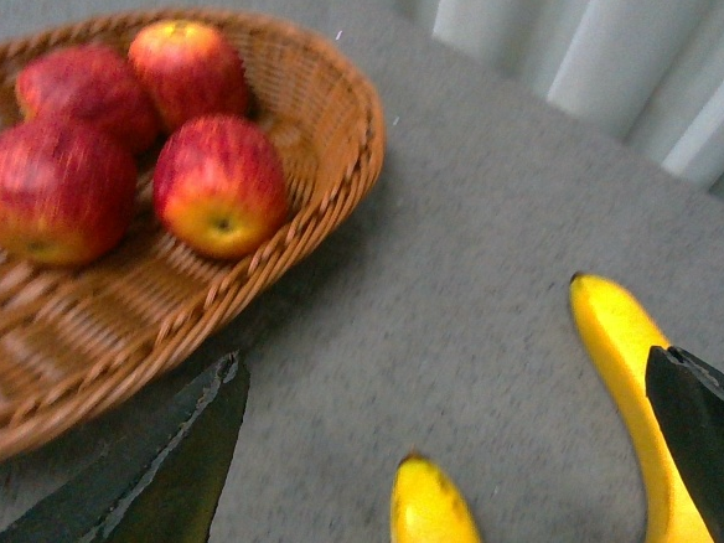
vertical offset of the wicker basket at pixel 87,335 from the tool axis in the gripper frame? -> down by 8.5 centimeters
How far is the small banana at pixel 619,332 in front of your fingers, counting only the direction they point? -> roughly 12.9 centimeters
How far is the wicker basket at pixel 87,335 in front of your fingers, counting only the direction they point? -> roughly 10.9 centimeters
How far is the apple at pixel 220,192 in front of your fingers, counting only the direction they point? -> roughly 13.9 centimeters
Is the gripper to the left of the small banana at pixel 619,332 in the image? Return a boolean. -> true
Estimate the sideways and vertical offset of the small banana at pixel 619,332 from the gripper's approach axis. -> right by 11.2 centimeters, down by 9.9 centimeters
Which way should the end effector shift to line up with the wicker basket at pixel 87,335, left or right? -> left
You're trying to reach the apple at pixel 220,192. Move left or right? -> left
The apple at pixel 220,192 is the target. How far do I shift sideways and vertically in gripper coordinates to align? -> left by 9.0 centimeters, down by 2.3 centimeters
